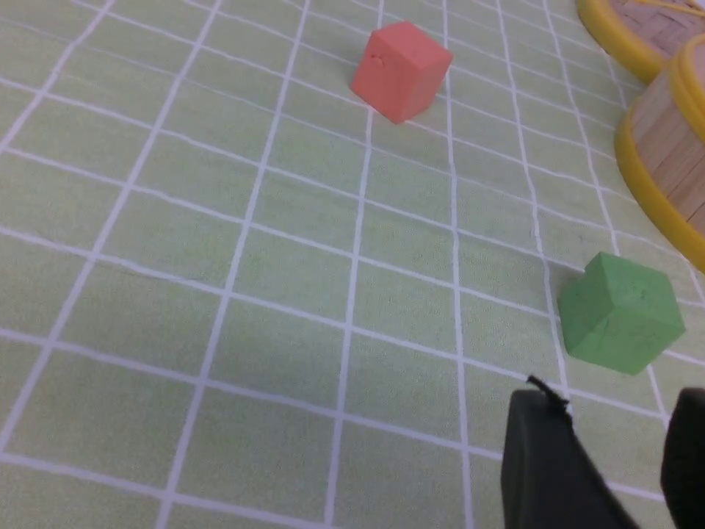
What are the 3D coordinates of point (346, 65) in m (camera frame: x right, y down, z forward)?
(-0.003, -0.116, 0.389)

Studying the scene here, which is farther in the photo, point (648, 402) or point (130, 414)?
point (648, 402)

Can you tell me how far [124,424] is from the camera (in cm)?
20.2

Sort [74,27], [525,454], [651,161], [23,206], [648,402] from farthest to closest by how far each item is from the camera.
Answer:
1. [651,161]
2. [74,27]
3. [648,402]
4. [23,206]
5. [525,454]

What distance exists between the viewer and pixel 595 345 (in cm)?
28.6

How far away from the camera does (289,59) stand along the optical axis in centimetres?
37.0

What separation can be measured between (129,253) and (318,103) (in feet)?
0.489

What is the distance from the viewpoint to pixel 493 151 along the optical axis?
0.383 meters

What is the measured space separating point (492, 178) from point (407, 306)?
12.1cm

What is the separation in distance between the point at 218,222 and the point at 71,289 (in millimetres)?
65

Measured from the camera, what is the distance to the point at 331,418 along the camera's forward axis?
22.8 cm

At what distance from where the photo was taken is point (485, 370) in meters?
0.268

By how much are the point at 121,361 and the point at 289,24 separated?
0.252 metres

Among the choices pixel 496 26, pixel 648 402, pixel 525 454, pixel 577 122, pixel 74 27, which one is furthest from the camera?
pixel 496 26

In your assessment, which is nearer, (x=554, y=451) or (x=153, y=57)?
(x=554, y=451)

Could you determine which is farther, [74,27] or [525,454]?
[74,27]

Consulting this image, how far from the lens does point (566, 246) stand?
1.134 ft

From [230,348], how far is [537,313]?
0.145m

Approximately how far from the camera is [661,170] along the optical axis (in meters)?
0.392

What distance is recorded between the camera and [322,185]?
1.012 ft

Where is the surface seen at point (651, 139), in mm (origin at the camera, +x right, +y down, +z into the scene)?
(181, -76, 404)

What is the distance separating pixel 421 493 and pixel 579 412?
8.8cm

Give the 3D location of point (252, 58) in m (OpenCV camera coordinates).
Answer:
(-0.054, -0.110, 0.358)
